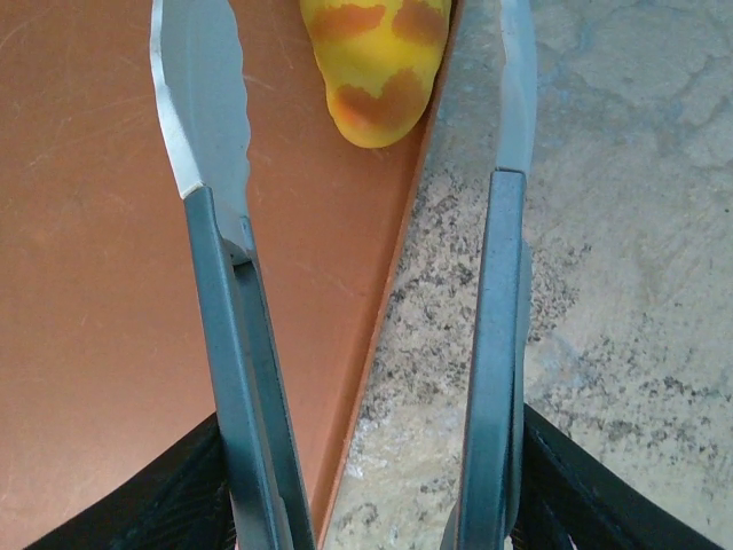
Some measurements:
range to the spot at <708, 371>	22.0 cm
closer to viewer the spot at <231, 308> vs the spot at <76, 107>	the spot at <231, 308>
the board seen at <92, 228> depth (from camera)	18.8 cm
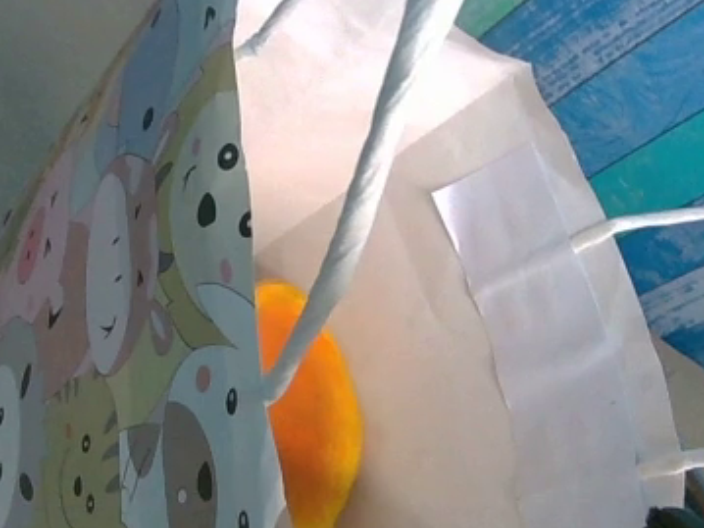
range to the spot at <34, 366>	20.5 cm
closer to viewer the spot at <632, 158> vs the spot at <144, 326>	the spot at <144, 326>
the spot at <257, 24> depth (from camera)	21.2 cm
